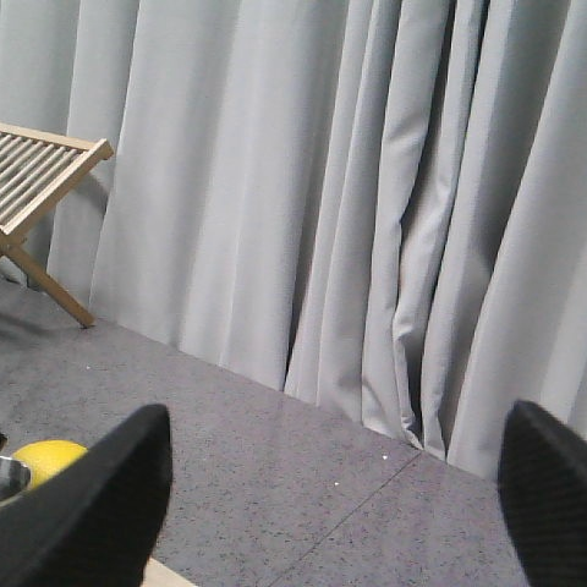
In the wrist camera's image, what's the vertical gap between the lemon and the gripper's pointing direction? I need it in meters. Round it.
0.19 m down in the tool frame.

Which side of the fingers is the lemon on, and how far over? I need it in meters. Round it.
Best guess: 0.20 m left.

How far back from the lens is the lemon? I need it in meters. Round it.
I'd say 0.41 m.

